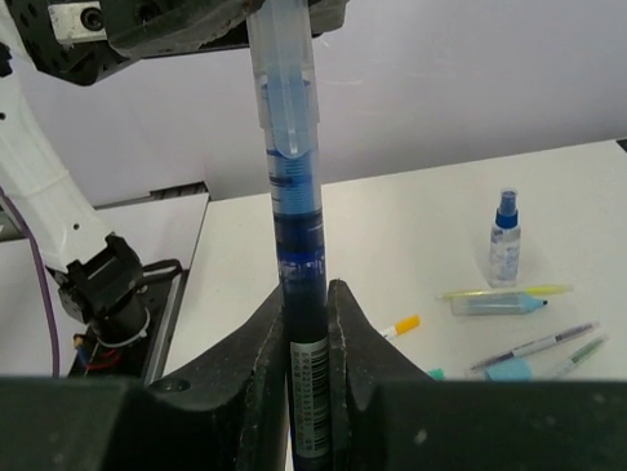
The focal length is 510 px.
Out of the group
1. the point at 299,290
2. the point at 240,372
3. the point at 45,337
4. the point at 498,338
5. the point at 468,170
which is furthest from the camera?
the point at 468,170

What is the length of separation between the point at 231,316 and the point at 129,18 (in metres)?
0.530

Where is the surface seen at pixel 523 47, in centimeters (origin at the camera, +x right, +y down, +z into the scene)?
(30.9, -27.8, 72.6)

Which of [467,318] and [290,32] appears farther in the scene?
[467,318]

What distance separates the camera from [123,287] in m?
0.557

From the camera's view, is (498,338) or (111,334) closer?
(498,338)

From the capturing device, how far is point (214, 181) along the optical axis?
2.865 feet

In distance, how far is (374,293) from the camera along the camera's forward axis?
0.617 metres

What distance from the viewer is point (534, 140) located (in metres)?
0.821

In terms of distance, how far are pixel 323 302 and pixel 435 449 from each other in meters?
0.074

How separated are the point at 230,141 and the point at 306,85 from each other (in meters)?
0.758

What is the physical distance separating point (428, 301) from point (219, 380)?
53.9cm

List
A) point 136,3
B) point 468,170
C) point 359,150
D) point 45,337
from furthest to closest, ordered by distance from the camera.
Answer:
point 359,150 > point 468,170 > point 45,337 > point 136,3

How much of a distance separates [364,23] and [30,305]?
614 millimetres

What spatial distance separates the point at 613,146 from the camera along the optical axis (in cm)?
75.8

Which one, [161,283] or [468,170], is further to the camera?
[468,170]

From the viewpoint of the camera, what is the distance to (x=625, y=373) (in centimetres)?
47.2

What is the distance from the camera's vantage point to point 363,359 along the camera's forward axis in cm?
8.6

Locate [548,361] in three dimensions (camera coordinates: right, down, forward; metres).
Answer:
(0.238, 0.128, 0.498)

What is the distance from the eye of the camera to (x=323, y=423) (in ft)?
0.358

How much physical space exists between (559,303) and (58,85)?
751 millimetres

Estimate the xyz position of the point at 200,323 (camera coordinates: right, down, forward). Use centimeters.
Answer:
(-13.9, 10.9, 63.3)

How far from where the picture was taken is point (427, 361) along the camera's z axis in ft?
1.729
